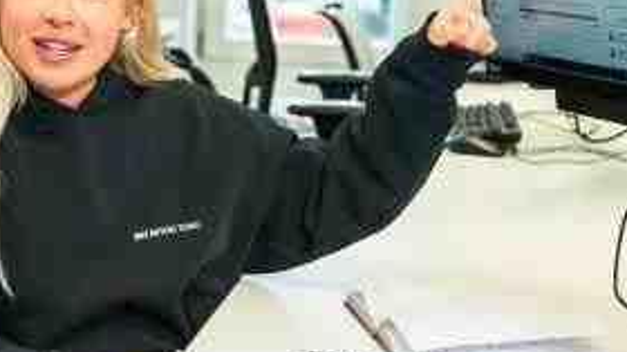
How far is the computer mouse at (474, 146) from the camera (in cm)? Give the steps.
Endpoints: (446, 143), (508, 149)
Real span ≈ 10.8 cm
Span in pixels = √((508 - 446)² + (149 - 143)²) = 62 px
Focal length ≈ 1350 px
Depth = focal length × real span / span in pixels = 1350 × 10.8 / 62 = 235.2 cm
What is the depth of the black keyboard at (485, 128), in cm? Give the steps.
Endpoints: (450, 130), (522, 130)
Real span ≈ 12.7 cm
Span in pixels = 522 - 450 = 72 px
Depth = focal length × real span / span in pixels = 1350 × 12.7 / 72 = 238.1 cm
